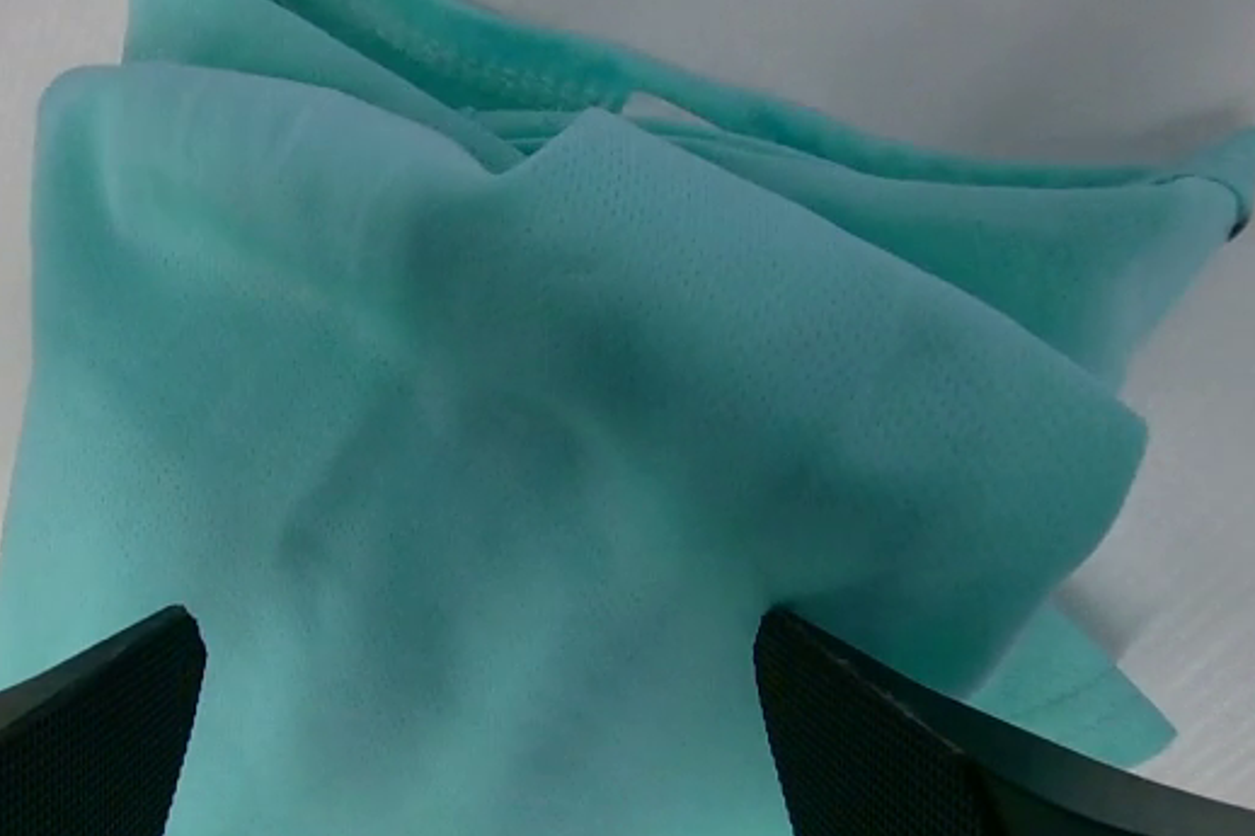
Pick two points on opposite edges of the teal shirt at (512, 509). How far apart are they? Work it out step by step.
Real span ≈ 18.8 cm
Edges: (30, 401), (1084, 638)
Span in pixels = √((1084 - 30)² + (638 - 401)²) = 1080 px
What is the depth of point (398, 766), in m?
0.177
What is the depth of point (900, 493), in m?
0.122
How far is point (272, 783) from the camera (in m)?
0.189
